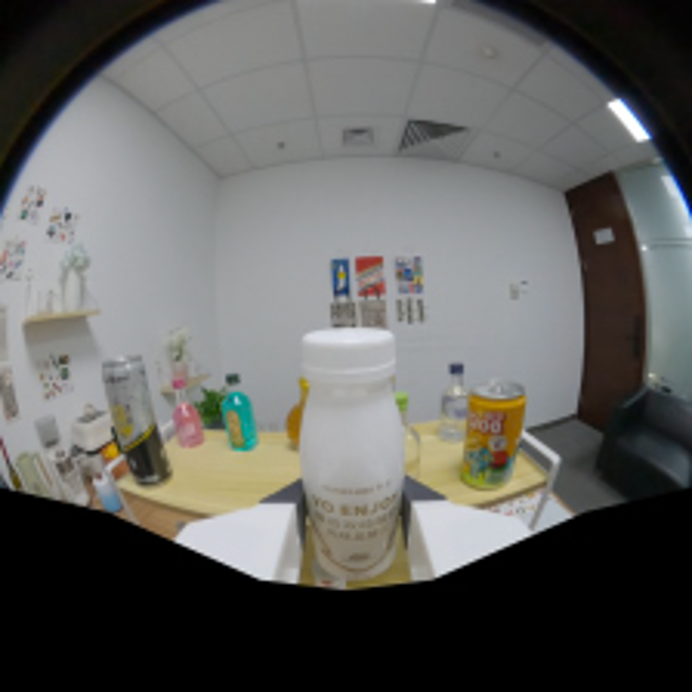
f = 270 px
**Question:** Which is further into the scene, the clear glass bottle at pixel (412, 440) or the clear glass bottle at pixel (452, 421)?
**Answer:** the clear glass bottle at pixel (452, 421)

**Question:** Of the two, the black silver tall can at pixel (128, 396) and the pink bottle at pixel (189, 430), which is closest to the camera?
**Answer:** That's the black silver tall can.

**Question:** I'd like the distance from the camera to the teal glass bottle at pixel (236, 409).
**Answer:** Depth: 12.2 inches.

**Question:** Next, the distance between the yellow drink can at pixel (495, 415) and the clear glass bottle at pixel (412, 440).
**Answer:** Estimated: 2.8 inches.

